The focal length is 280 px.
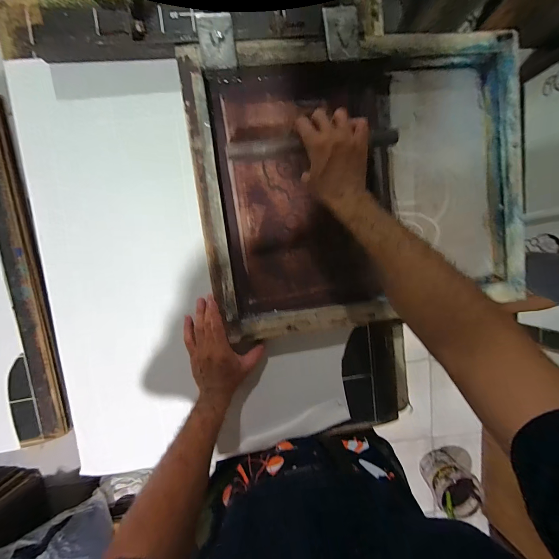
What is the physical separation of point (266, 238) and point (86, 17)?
441mm

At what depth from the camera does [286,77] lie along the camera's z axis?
1.536 ft

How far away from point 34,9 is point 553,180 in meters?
1.70

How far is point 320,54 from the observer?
0.44m

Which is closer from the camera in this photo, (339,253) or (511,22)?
(339,253)

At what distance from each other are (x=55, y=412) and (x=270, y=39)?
87.3 cm

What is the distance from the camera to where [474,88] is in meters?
0.51

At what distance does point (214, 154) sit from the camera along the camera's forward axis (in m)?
0.45

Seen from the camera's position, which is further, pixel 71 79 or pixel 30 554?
pixel 30 554

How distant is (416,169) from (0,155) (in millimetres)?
857

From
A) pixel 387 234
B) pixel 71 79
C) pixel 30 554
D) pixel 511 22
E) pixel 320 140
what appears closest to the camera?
pixel 387 234

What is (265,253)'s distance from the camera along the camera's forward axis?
1.656 feet

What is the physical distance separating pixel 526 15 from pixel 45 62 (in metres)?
1.60

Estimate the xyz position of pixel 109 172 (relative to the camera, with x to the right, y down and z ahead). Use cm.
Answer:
(-31.6, -19.9, 52.4)

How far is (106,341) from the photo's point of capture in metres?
0.55

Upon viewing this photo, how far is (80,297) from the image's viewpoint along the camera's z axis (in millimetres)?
517

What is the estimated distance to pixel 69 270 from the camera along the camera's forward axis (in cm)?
50.2

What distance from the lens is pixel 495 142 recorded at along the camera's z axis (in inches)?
19.80

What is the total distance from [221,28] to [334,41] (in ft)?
0.56

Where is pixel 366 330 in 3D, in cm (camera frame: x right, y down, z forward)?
(16.5, 9.7, 53.2)

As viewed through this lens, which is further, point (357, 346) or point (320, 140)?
point (357, 346)

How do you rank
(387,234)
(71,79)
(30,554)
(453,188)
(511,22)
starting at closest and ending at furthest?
(387,234) → (71,79) → (453,188) → (30,554) → (511,22)

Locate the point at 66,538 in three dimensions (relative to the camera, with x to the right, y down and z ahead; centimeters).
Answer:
(-74.6, 90.9, 98.9)
